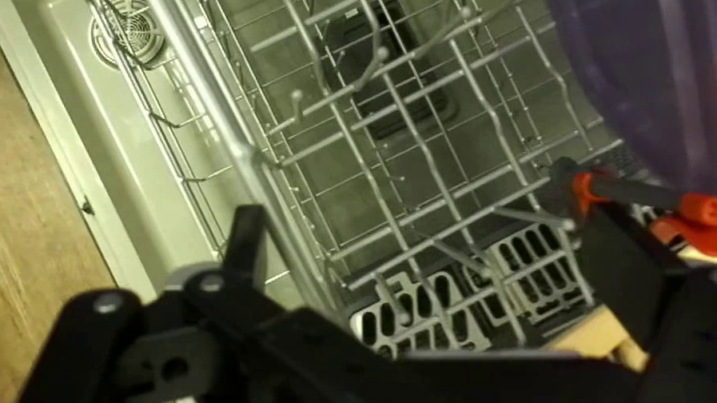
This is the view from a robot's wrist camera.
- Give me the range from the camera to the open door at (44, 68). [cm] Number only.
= 62.2
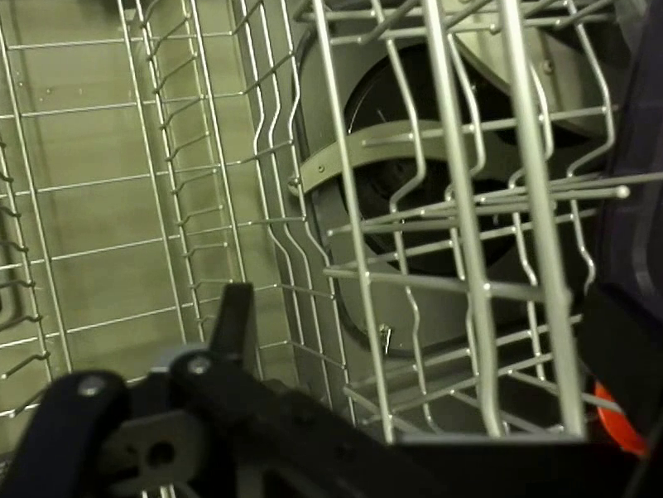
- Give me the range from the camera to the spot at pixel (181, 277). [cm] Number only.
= 60.8
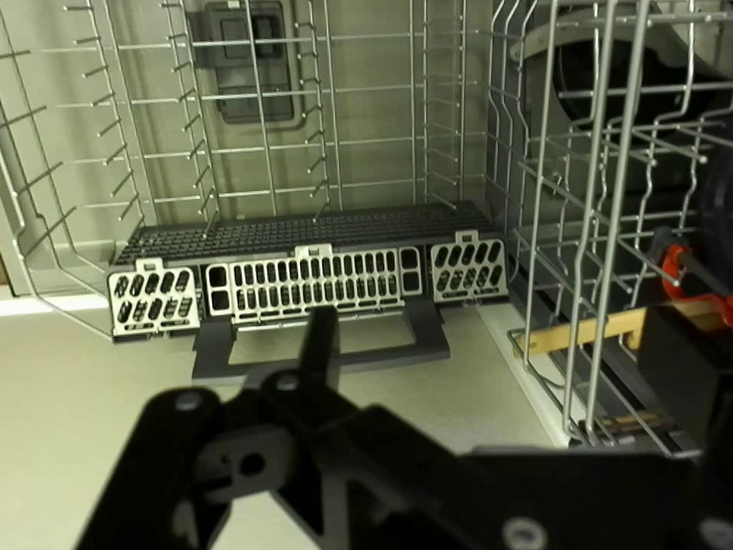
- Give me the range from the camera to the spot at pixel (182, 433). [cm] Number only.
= 9.9
